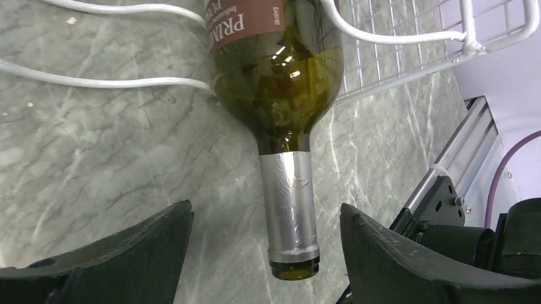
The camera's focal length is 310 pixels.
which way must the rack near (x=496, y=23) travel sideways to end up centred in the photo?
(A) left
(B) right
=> A
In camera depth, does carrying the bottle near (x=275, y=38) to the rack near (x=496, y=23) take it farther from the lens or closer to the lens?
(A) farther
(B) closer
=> A
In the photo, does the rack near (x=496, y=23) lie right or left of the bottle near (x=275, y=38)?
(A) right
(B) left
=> A
